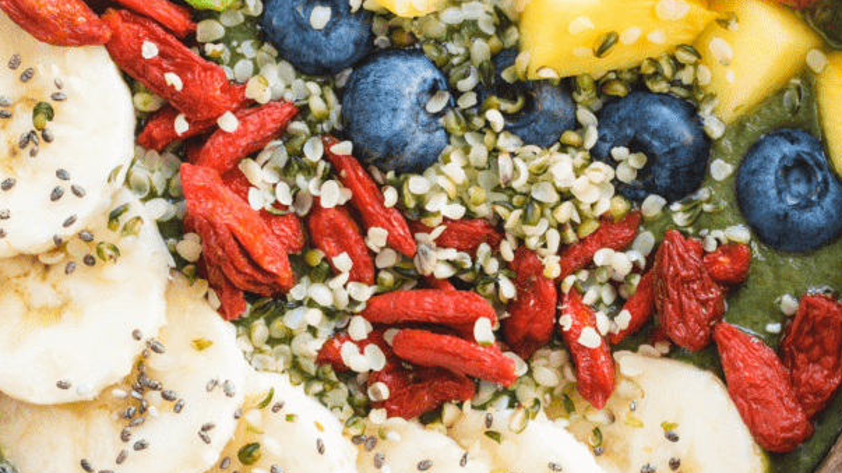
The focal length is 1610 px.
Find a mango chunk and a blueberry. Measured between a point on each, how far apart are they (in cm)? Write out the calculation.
Mango chunk: pixel (599, 7), depth ~ 19.7 cm
Blueberry: pixel (792, 191), depth ~ 19.7 cm
Offset across the image ~ 3.3 cm
Depth offset = 19.7 - 19.7 = 0.0 cm
Distance = sqrt(offset across the image**2 + depth offset**2) = sqrt(3.3**2 + 0.0**2) = 3.3 cm
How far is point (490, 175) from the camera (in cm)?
20.3
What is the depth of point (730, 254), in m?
0.20
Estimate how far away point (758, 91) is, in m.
0.20
